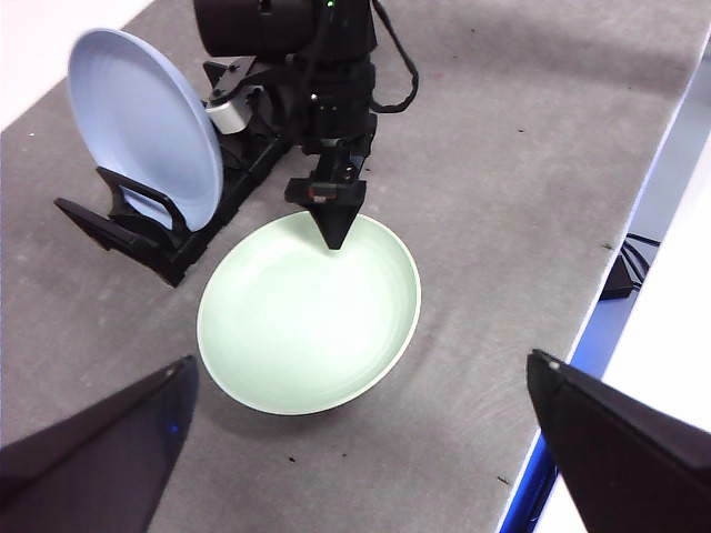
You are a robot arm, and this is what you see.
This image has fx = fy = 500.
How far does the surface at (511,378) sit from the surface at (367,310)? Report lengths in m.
Around 0.133m.
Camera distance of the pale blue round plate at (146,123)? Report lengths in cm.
Around 49.3cm.
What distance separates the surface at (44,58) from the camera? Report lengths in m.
Around 0.722m.
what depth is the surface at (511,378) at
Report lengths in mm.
Around 397mm.
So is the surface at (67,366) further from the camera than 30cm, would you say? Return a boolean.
True
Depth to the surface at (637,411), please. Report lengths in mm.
Around 96mm.
